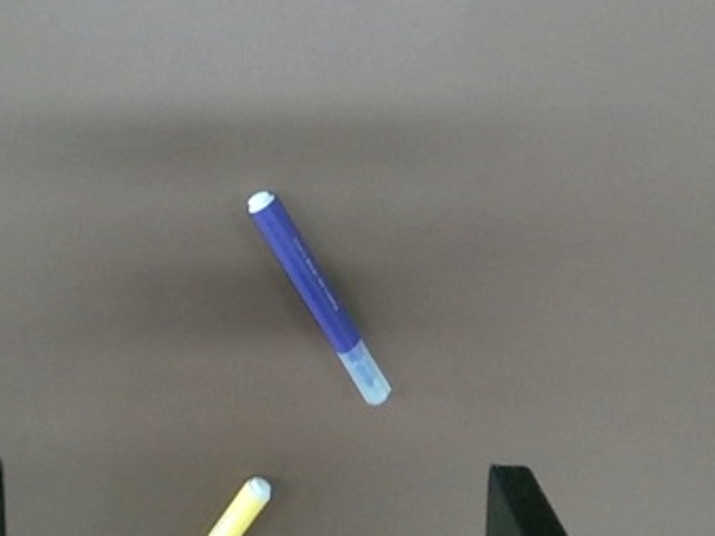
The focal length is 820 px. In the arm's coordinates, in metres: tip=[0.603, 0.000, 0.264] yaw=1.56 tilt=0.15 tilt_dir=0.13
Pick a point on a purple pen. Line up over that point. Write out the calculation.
Purple pen: at (273, 218)
Going straight down, the gripper lands at: (268, 174)
Offset right in the picture ≈ 0.002 m
Offset up in the picture ≈ -0.022 m
Picture right, in the arm's axes = (cos(yaw), sin(yaw)) = (cos(1.56), sin(1.56)) = (0.011, 1.000)
Picture up, in the arm's axes = (-sin(yaw), cos(yaw)) = (-1.000, 0.011)
Move = offset right · picture right + offset up · picture up = 0.002 · (0.011, 1.000) + (-0.022) · (-1.000, 0.011) = (0.022, 0.002) m
Target = tip + move = (0.603, 0.000) + (0.022, 0.002) = (0.625, 0.002) m
Length of the move = √(0.022² + 0.002²) = 0.022 m
Lined up before the move (within 0.02 m)? 0.022 ≥ 0.02, so no
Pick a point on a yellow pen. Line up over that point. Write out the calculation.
Yellow pen: at (239, 513)
Going straight down, the gripper lands at: (268, 174)
Offset right in the picture ≈ -0.022 m
Offset up in the picture ≈ -0.191 m
Picture right, in the arm's axes = (cos(yaw), sin(yaw)) = (cos(1.56), sin(1.56)) = (0.011, 1.000)
Picture up, in the arm's axes = (-sin(yaw), cos(yaw)) = (-1.000, 0.011)
Move = offset right · picture right + offset up · picture up = -0.022 · (0.011, 1.000) + (-0.191) · (-1.000, 0.011) = (0.191, -0.024) m
Target = tip + move = (0.603, 0.000) + (0.191, -0.024) = (0.794, -0.024) m
Length of the move = √(0.191² + (-0.024)²) = 0.193 m
Lined up before the move (within 0.02 m)? 0.193 ≥ 0.02, so no
